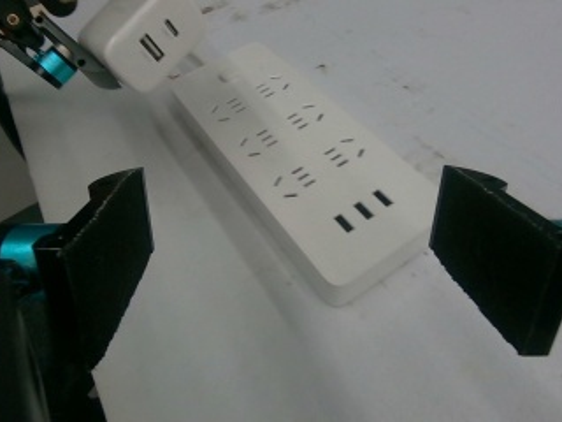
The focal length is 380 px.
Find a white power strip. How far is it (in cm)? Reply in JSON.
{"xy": [343, 201], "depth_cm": 21.9}
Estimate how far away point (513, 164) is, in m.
0.253
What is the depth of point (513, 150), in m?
0.260
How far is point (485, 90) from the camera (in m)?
0.295
